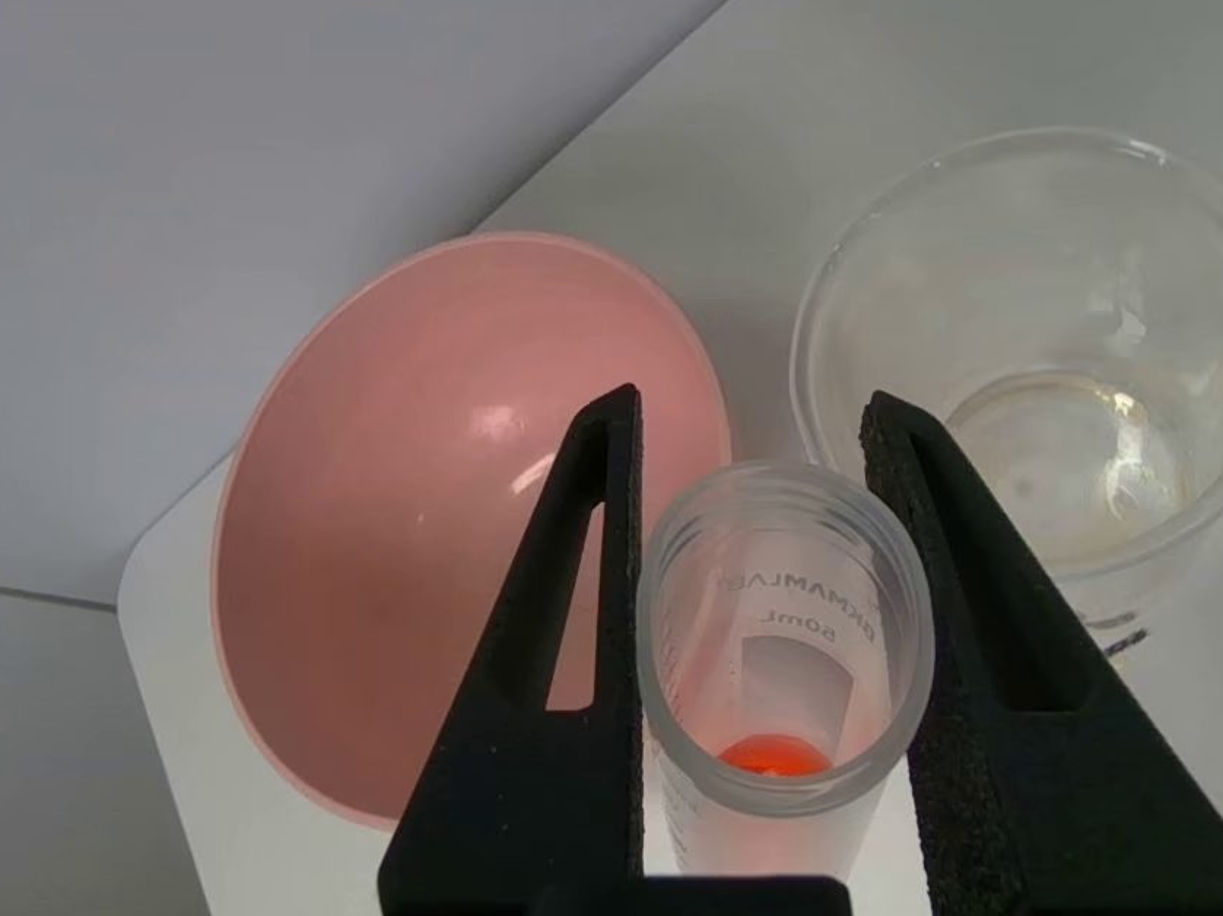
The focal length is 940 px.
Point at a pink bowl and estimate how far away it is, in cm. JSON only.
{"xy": [426, 394], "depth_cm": 28.5}
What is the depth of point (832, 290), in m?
0.175
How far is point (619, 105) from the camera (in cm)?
34.6
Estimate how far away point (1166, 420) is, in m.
0.246
